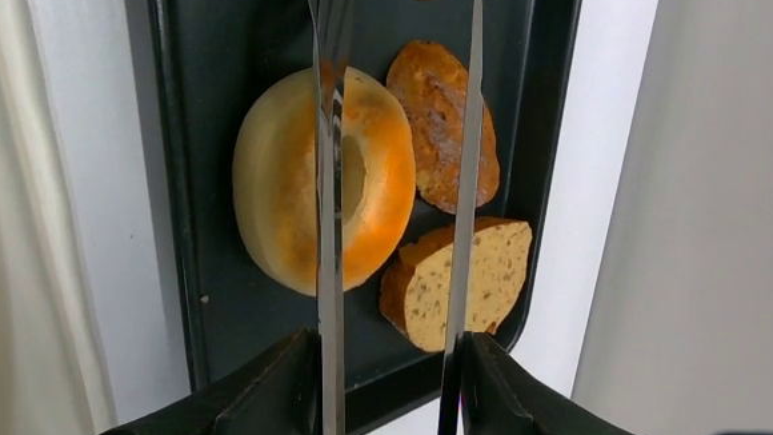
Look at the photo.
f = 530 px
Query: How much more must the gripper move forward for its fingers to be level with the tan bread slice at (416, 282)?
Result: The fingertips would draw even with the tan bread slice at (416, 282) after a forward move of 10.0 cm.
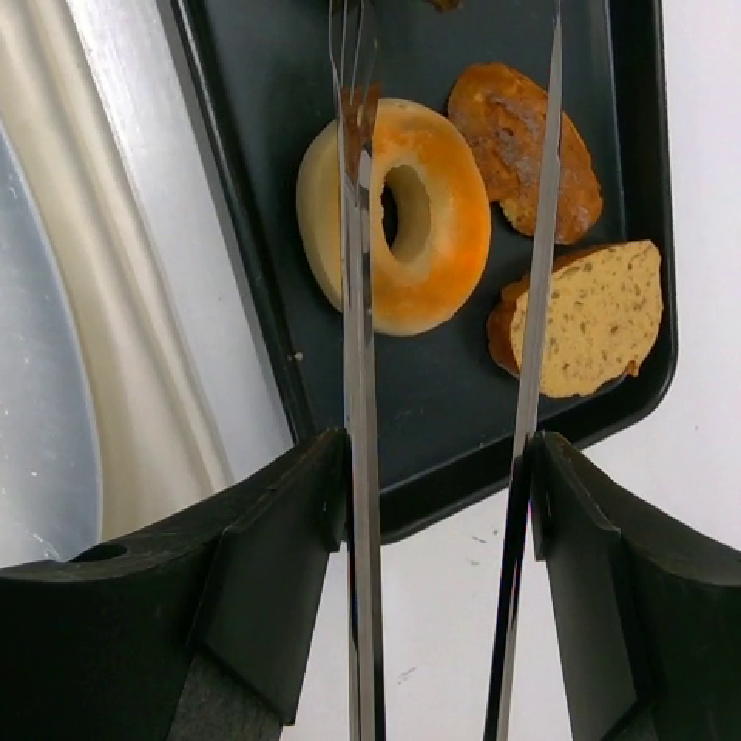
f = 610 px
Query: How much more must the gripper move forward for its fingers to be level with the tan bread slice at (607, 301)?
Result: The fingertips would draw even with the tan bread slice at (607, 301) after a forward move of 16.2 cm.
